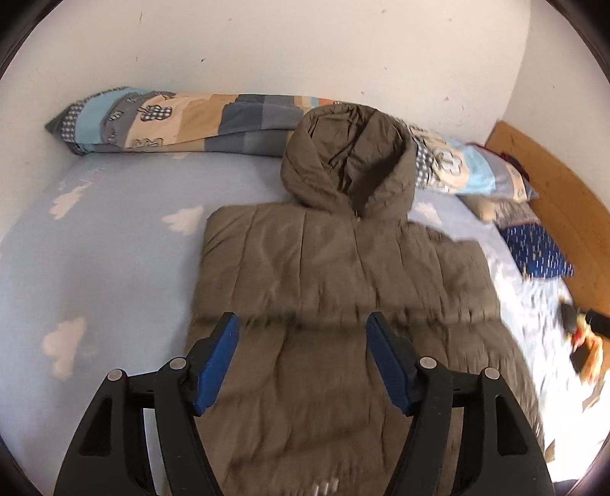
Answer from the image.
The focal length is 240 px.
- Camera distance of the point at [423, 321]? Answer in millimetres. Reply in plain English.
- The point at [423, 321] sits 271 mm from the camera.
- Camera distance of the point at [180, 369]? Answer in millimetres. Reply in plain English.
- The point at [180, 369] sits 67 mm from the camera.
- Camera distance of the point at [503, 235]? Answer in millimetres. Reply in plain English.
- The point at [503, 235] sits 598 mm from the camera.
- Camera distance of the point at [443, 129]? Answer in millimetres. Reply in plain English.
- The point at [443, 129] sits 925 mm from the camera.
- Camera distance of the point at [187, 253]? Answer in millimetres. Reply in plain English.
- The point at [187, 253] sits 325 mm from the camera.
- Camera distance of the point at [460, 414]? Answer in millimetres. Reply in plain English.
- The point at [460, 414] sits 180 mm from the camera.
